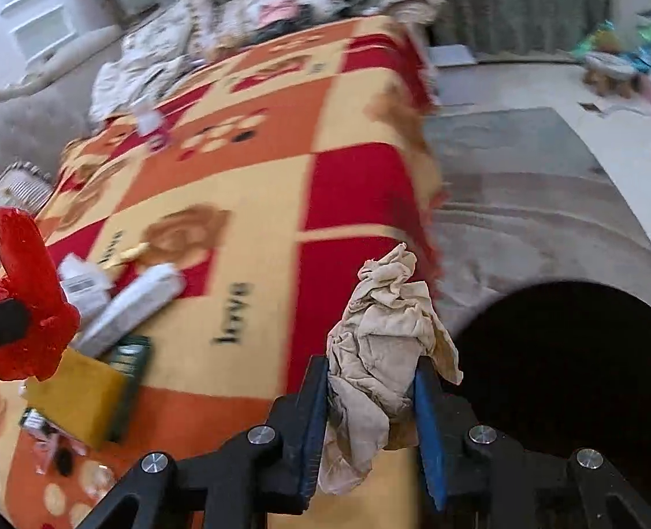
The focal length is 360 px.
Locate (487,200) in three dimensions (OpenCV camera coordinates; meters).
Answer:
(0.479, -0.196, 0.974)

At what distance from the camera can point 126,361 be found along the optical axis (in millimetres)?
270

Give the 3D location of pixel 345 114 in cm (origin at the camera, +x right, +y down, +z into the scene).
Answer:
(2.3, -20.2, 45.1)

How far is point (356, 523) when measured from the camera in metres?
0.16

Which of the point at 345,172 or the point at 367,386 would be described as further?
the point at 345,172

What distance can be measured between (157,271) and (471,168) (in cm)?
105.1

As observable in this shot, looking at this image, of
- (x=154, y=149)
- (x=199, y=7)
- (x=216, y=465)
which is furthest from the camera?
(x=199, y=7)

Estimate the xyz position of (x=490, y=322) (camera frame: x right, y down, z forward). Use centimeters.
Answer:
(11.8, 4.2, 23.4)

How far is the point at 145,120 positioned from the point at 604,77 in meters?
1.87

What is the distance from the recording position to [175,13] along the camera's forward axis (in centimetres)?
159.0

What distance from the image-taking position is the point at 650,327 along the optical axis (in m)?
0.18

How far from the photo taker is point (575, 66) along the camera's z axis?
146.3cm

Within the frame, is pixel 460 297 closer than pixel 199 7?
Yes

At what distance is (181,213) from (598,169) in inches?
48.47

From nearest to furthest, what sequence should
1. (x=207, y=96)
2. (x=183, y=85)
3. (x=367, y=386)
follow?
(x=367, y=386), (x=207, y=96), (x=183, y=85)

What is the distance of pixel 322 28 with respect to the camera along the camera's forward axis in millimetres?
947

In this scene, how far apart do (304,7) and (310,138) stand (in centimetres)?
130.7

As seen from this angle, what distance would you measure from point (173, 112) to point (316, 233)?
2.256 ft

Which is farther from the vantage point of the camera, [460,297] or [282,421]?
[460,297]

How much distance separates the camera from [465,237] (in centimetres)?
91.0

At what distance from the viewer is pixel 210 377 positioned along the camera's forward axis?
24.7 centimetres

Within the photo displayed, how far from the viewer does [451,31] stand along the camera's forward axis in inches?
66.09

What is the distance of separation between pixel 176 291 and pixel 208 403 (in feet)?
0.39
